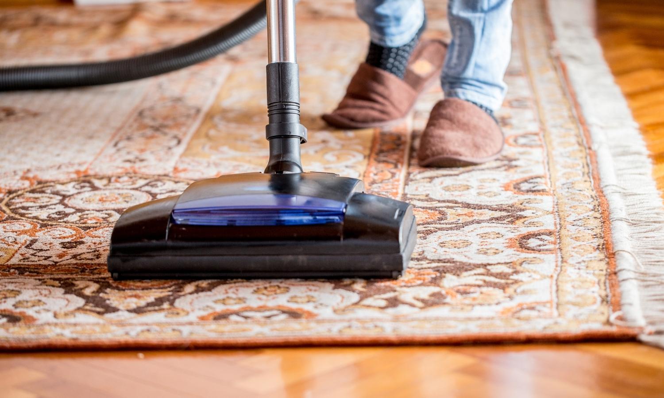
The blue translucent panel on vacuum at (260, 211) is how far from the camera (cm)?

111.8

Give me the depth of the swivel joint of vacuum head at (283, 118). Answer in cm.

125.4

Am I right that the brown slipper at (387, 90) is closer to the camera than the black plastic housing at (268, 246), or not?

No

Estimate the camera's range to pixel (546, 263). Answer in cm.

117.1

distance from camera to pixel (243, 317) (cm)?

109.5

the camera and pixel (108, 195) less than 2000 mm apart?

Yes

